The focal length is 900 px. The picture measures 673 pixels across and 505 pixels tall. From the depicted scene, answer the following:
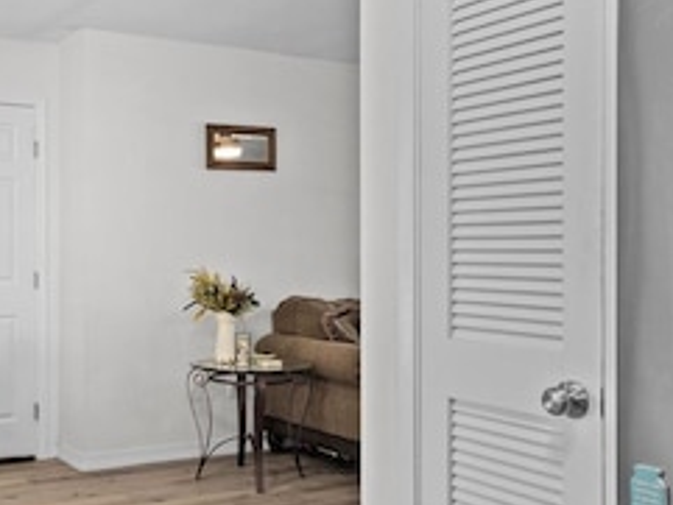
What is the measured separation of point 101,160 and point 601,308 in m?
3.70

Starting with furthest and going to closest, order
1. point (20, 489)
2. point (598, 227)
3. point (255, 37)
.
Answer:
point (255, 37)
point (20, 489)
point (598, 227)

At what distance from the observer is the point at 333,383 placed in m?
4.95

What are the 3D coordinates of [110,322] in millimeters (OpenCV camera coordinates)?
(-1302, 402, 5007)

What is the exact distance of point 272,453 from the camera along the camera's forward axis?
5512 millimetres

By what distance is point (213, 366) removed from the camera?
4762mm

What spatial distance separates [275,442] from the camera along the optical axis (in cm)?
557

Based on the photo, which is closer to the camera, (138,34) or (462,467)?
(462,467)

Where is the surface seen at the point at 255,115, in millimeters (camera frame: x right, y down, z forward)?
(-528, -860, 5674)

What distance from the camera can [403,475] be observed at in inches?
88.4

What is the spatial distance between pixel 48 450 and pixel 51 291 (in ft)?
3.15

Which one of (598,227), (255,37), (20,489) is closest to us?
(598,227)

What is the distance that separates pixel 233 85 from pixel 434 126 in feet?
11.7

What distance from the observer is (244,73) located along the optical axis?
221 inches

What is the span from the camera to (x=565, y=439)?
6.16ft

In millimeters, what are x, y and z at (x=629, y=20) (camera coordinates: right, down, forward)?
(359, -295, 1254)

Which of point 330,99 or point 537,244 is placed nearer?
point 537,244

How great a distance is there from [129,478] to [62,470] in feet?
1.42

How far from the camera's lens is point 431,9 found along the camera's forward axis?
2.17m

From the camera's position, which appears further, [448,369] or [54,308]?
[54,308]

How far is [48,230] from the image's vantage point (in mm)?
5142

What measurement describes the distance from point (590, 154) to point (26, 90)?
4.04m

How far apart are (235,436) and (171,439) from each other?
466mm
